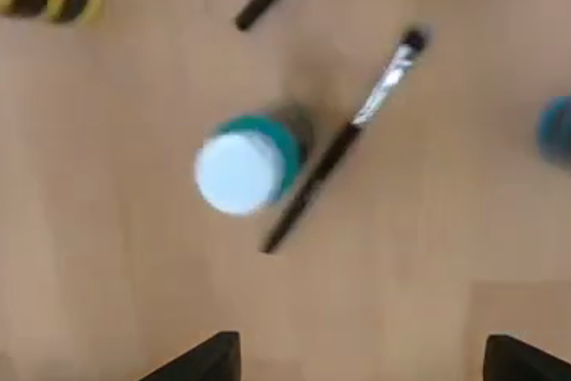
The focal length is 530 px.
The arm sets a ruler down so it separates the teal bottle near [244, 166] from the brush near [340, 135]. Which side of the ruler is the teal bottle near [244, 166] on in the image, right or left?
left
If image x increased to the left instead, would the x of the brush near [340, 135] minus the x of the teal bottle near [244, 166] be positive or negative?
negative
